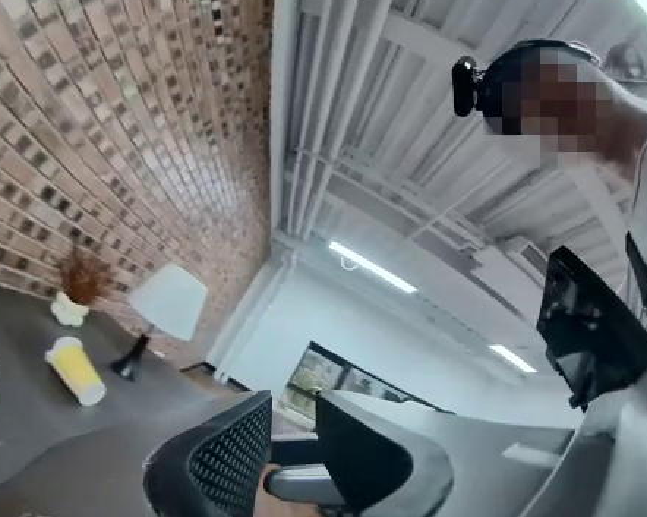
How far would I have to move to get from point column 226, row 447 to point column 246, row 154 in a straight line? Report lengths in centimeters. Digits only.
172.0
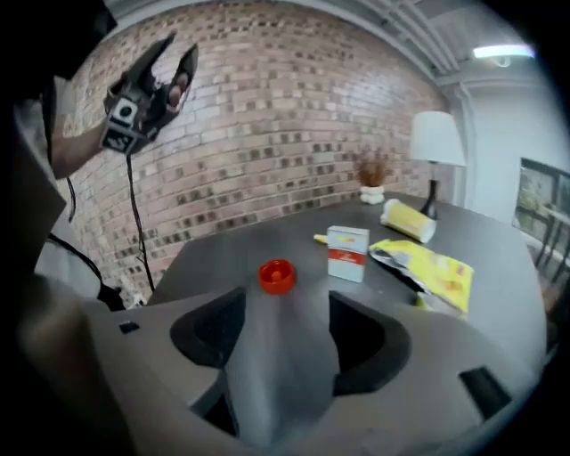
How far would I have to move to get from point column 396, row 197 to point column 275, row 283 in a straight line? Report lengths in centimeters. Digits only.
79.8
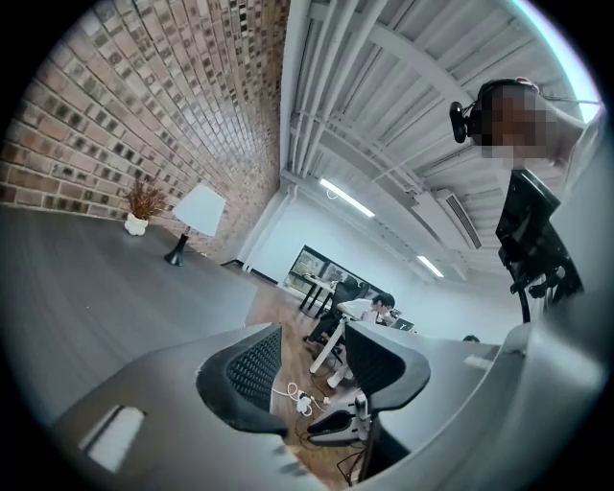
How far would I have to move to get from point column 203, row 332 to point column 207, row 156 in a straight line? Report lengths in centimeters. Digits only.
121.5
